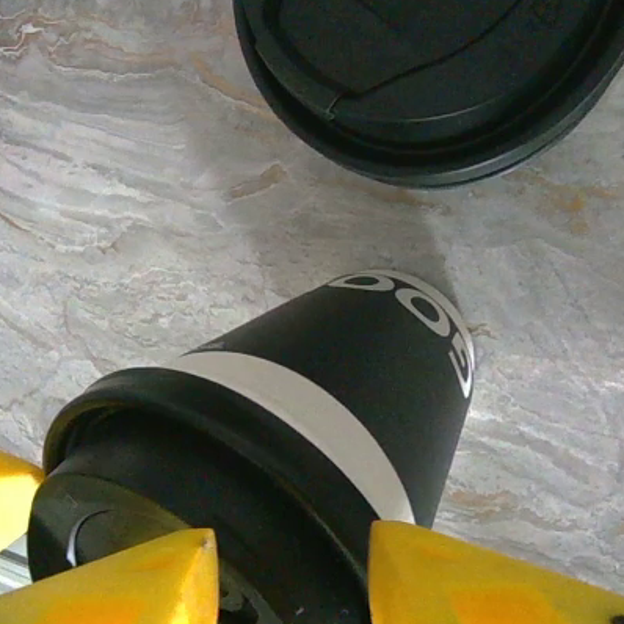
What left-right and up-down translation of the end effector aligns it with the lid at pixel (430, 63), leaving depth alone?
Roughly 1.1 inches to the right and 2.6 inches up.

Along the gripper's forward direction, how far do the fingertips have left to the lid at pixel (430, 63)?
Still 2.3 inches.

